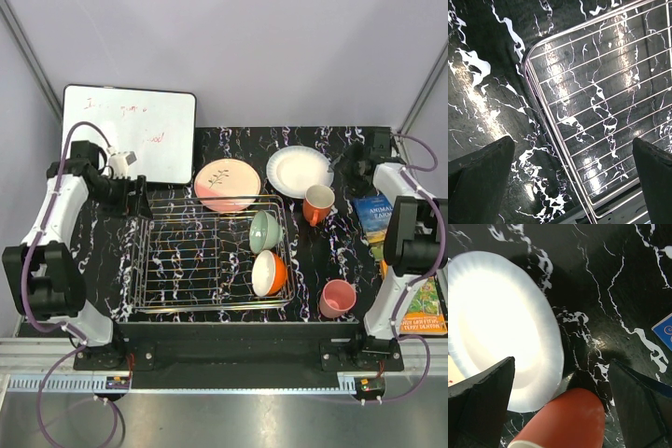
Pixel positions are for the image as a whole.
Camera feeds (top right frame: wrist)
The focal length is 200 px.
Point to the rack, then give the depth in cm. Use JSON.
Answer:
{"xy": [618, 118], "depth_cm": 32.9}

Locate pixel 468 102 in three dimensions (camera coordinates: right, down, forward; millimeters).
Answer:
(-109, -11, 251)

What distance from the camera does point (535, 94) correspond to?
27.2cm

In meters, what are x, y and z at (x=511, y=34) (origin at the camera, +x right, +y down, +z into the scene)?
(-0.055, -0.089, 0.238)

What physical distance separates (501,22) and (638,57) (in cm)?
19.7

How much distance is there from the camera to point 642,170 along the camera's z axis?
126 millimetres

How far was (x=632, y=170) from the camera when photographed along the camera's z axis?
386 millimetres

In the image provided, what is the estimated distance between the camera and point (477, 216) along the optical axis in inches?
3.82

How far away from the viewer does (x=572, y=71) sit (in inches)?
10.88

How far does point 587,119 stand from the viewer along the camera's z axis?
0.311 meters

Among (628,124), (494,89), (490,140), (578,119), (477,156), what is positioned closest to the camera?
(477,156)

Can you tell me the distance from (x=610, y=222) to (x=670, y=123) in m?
0.240

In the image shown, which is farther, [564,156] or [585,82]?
[564,156]

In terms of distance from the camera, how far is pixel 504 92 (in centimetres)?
25.9

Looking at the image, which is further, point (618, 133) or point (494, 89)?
point (618, 133)

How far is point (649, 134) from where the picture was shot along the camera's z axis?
14.35 inches

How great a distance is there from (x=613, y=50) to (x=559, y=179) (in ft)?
0.719

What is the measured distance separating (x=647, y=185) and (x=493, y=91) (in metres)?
0.204
